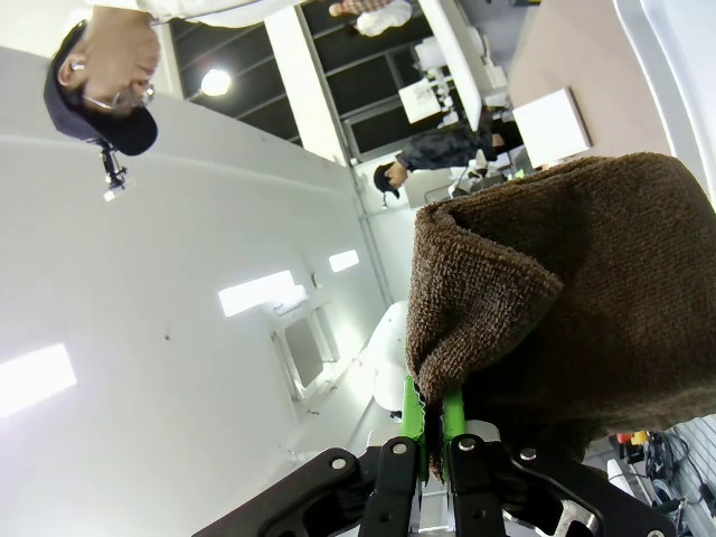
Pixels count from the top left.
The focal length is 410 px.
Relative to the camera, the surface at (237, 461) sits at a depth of 85.2 inches.
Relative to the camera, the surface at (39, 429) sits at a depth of 44.5 inches.
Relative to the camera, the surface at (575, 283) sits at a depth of 5.1 inches.
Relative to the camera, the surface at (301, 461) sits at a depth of 108.8 inches.
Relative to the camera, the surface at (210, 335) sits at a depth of 91.1 inches.
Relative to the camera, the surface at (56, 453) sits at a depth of 45.7 inches.
